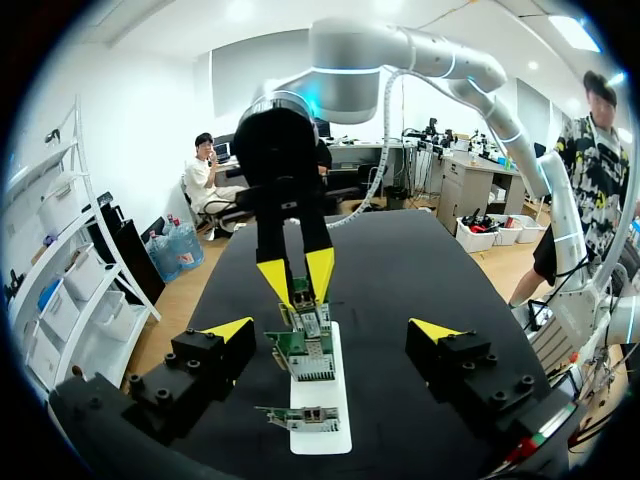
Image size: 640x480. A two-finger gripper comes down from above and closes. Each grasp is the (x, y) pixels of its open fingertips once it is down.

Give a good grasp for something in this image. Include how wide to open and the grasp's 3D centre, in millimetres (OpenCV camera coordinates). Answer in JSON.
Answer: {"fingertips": [[256, 339], [337, 307]], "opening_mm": 87, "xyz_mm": [-31, 77, 193]}

